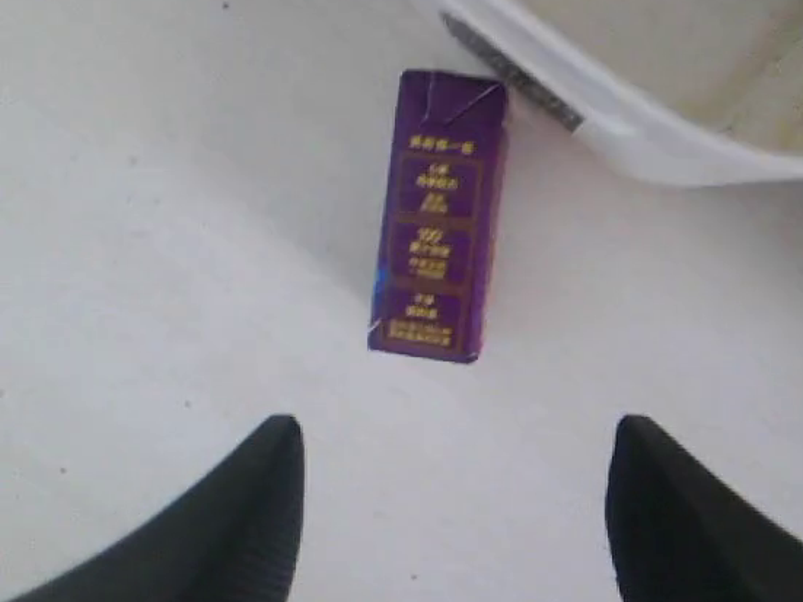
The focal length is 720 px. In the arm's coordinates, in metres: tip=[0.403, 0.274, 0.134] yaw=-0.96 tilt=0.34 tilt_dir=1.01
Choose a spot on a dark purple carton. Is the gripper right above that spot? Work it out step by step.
Dark purple carton: at (448, 145)
Spot straight below the gripper: (506, 348)
Error right in the picture ≈ -0.015 m
Error up in the picture ≈ 0.066 m
Picture right, in the arm's axes = (cos(yaw), sin(yaw)) = (cos(-0.96), sin(-0.96)) = (0.574, -0.819)
Picture up, in the arm's axes = (-sin(yaw), cos(yaw)) = (0.819, 0.574)
Move = error right * picture right + error up * picture up = -0.015 * (0.574, -0.819) + 0.066 * (0.819, 0.574) = (0.045, 0.050) m
Goal = tip + move = (0.403, 0.274) + (0.045, 0.050) = (0.448, 0.324) m
Length of the move = sqrt(0.045^2 + 0.050^2) = 0.067 m
Lined up (within 0.02 m)? 0.067 >= 0.02, so no
